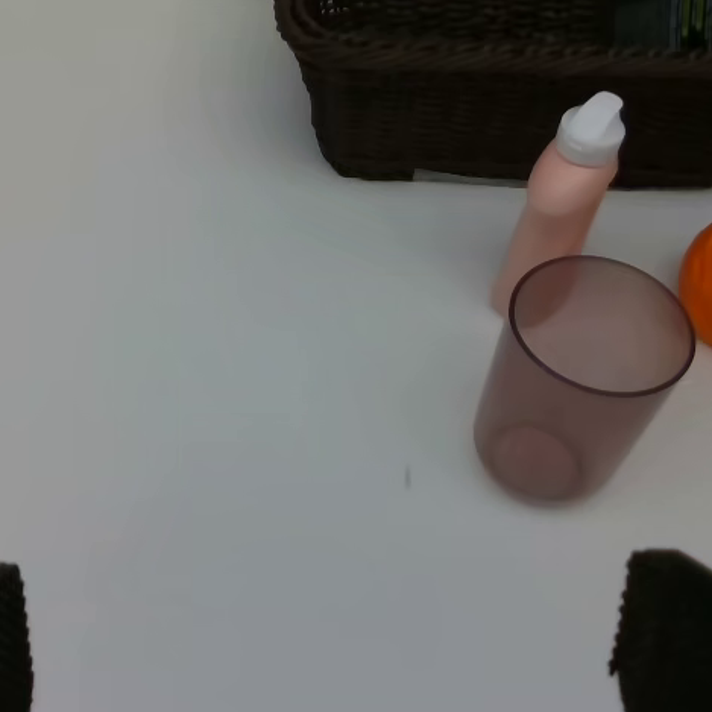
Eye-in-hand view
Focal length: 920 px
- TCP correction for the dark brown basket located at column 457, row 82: 8cm right; 2cm up
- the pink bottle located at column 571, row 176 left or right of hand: right
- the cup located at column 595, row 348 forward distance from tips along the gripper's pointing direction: 25cm
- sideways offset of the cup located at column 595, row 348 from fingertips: 12cm right
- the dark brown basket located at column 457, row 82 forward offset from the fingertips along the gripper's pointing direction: 37cm
